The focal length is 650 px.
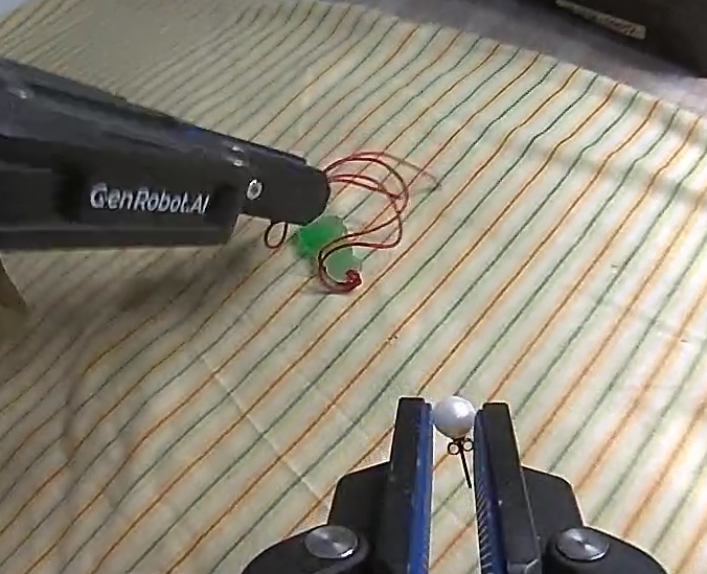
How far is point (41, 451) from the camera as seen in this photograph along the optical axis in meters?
0.205

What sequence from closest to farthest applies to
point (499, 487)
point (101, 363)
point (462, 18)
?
point (499, 487), point (101, 363), point (462, 18)

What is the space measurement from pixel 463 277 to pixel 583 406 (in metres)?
0.060

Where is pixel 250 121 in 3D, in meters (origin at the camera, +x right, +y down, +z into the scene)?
(-0.046, -0.071, 0.274)

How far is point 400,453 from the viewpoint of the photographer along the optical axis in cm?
10.4

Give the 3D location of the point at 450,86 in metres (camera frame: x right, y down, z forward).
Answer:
(0.041, -0.086, 0.266)

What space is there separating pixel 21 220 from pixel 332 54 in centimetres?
22.5

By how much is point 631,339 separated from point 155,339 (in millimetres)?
161

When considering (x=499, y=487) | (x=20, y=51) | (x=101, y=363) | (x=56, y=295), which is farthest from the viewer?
(x=20, y=51)

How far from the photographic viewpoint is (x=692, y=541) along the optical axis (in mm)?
152

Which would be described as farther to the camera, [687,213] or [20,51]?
[20,51]

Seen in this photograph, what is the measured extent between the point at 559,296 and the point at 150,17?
0.282m

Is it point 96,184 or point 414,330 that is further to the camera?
point 414,330

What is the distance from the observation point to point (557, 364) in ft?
0.627

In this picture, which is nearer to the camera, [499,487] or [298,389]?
[499,487]

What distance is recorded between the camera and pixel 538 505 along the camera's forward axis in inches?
3.59

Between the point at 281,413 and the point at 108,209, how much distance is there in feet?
0.363

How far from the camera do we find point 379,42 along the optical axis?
0.286m

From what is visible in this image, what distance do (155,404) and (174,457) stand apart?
0.021 metres

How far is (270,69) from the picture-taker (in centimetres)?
29.0

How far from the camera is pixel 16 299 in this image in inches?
5.48

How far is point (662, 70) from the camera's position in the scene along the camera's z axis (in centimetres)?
26.0

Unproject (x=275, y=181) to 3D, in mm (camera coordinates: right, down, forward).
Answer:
(-23, -30, 183)
